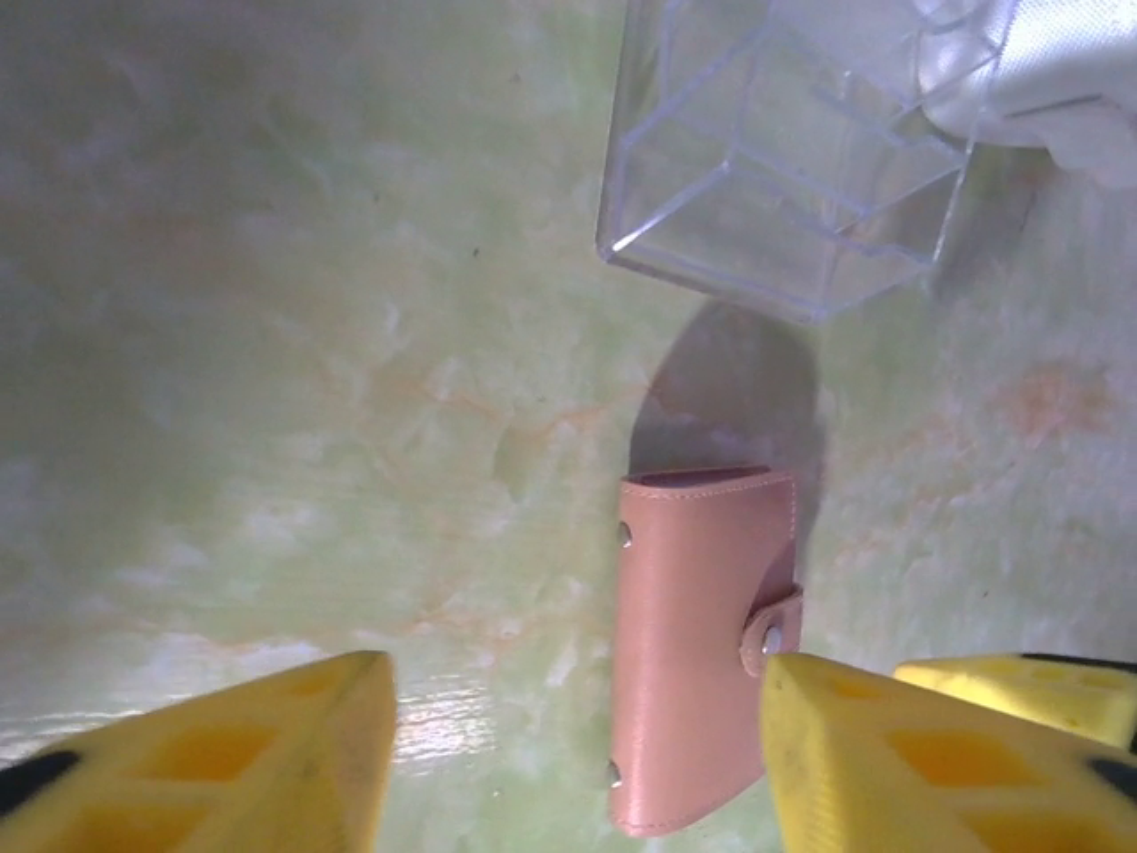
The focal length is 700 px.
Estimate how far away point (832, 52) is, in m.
0.255
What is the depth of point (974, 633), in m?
0.370
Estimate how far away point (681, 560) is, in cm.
20.7
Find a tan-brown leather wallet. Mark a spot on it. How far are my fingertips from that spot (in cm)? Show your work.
Where the fingertips would meet: pixel (576, 644), depth ≈ 9.5 cm
Tan-brown leather wallet: pixel (707, 603), depth ≈ 21.9 cm
Ahead = object depth - fingertip depth = 21.9 - 9.5 = 12.4 cm
Right of the fingertips ≈ 4.3 cm
Down from the fingertips ≈ 2.6 cm
Total distance = √(ahead² + right² + down²) = √(12.4² + 4.3² + 2.6²) = 13.4 cm
